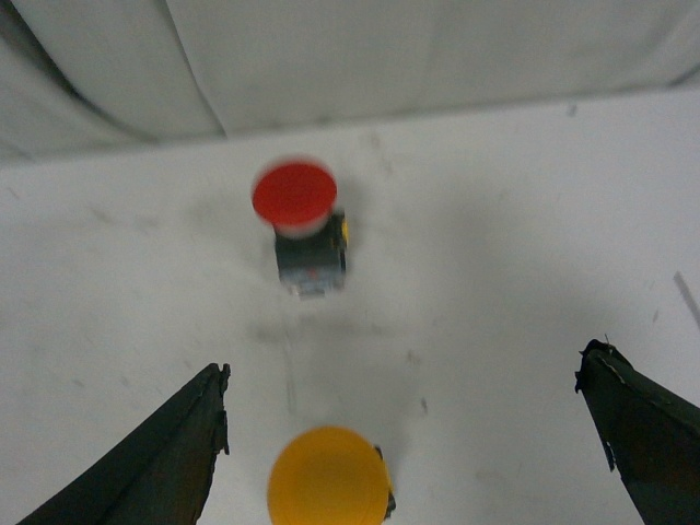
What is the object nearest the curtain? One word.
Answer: Button
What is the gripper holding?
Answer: Nothing
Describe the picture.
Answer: Two dark gripper fingers are open over a scuffed white surface with a red push button and a round yellow-topped object on it, and pale fabric hangs behind.
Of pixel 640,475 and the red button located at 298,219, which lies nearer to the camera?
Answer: pixel 640,475
